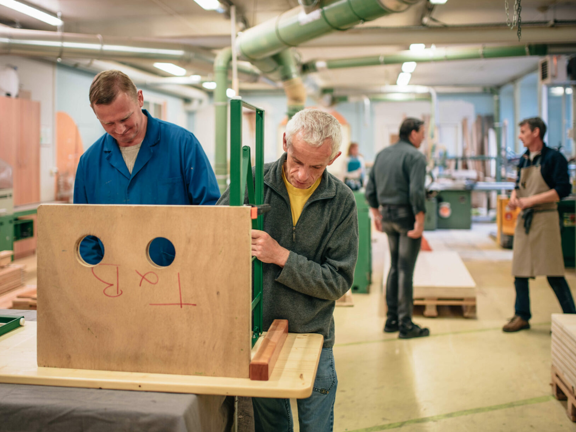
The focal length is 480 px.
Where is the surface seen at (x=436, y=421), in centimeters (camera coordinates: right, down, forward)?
(78, 108, 252)

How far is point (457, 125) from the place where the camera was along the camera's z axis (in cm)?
1296

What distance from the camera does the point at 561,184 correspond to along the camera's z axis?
350cm

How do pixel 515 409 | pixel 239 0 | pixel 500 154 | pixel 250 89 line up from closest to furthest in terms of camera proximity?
pixel 515 409 < pixel 239 0 < pixel 500 154 < pixel 250 89

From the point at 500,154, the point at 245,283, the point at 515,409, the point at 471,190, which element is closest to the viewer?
the point at 245,283

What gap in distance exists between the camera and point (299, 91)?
6850 mm

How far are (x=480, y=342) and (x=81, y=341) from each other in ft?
10.5

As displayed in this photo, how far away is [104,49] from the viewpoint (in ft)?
19.0

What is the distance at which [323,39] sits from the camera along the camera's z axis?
583 cm

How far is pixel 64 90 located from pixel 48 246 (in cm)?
800

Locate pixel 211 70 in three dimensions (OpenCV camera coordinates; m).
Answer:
(-1.06, -2.02, 6.63)

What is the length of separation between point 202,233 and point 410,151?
111 inches

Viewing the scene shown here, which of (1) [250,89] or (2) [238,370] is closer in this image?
(2) [238,370]

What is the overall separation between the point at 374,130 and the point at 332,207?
41.1 ft

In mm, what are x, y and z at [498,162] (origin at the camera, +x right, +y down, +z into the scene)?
(4630, -1182, 10549)

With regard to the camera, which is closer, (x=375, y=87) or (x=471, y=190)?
(x=471, y=190)

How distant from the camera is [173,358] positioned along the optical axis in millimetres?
1136

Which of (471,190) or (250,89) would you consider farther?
(250,89)

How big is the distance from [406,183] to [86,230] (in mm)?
2865

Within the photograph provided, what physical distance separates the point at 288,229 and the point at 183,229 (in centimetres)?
45

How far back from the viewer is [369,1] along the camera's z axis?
3883 millimetres

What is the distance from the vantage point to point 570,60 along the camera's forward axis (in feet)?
21.0

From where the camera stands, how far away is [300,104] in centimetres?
709
